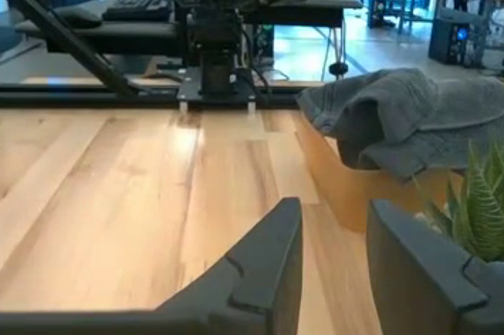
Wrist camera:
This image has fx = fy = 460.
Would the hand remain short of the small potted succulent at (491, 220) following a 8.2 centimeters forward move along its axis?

yes

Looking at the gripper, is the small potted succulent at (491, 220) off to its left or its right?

Going by the photo, right.

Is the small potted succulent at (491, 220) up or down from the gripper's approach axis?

Move down.

